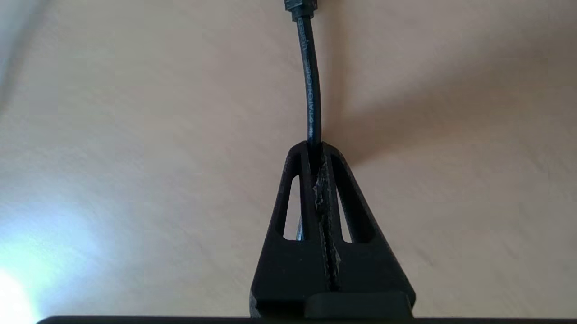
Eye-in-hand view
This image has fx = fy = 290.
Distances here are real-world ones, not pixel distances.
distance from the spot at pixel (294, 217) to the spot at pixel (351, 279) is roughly 75 mm
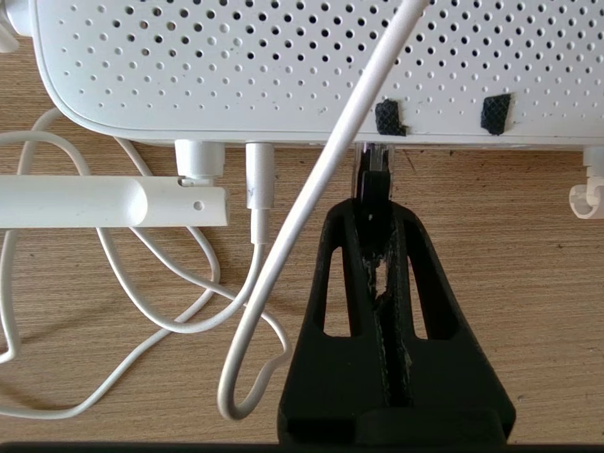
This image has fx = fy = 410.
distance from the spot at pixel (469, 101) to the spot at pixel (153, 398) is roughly 147 mm
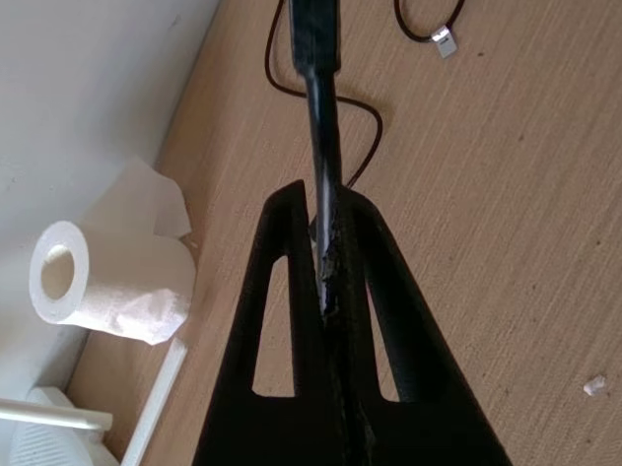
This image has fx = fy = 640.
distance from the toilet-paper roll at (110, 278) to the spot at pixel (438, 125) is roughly 236 mm
